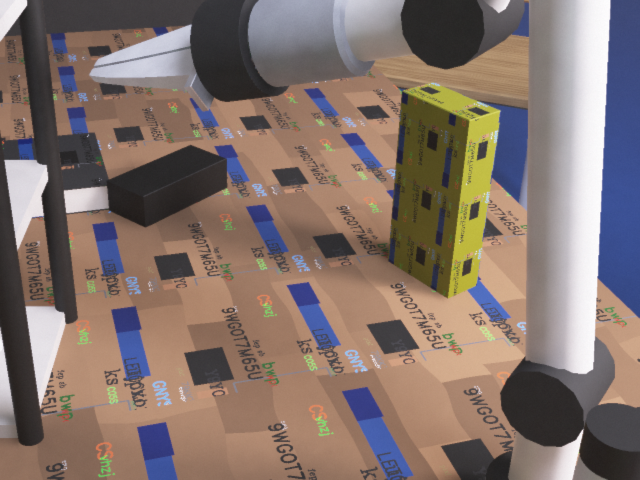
The camera depth at the box at pixel (167,185) is 995 millimetres.
A straight line from the box at pixel (167,185) to point (153,207) would be 28 millimetres long.
A straight line from point (49,323) to point (53,307) would be 25 millimetres long.
